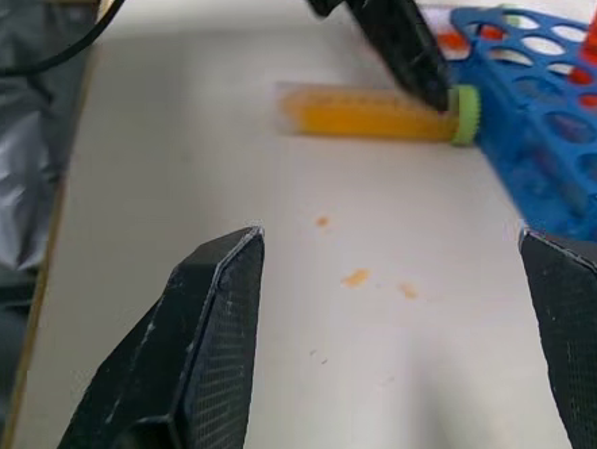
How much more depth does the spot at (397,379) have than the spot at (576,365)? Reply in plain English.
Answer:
Relative to the spot at (576,365), the spot at (397,379) is further back by 120 mm.
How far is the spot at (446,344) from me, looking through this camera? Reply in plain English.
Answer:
Looking through the camera, the spot at (446,344) is about 208 mm away.
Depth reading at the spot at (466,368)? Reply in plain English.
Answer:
From the viewpoint of this photo, the spot at (466,368) is 200 mm away.
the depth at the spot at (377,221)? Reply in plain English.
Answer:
The spot at (377,221) lies at roughly 256 mm from the camera.
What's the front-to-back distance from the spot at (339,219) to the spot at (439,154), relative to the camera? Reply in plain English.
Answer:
The additional distance from the camera to the spot at (439,154), beyond the spot at (339,219), is 41 mm.
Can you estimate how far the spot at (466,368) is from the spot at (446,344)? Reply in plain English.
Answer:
From the spot at (446,344) to the spot at (466,368) it is 12 mm.
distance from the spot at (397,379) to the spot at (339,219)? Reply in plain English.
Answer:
Measured in 3D, the distance from the spot at (397,379) to the spot at (339,219) is 86 mm.
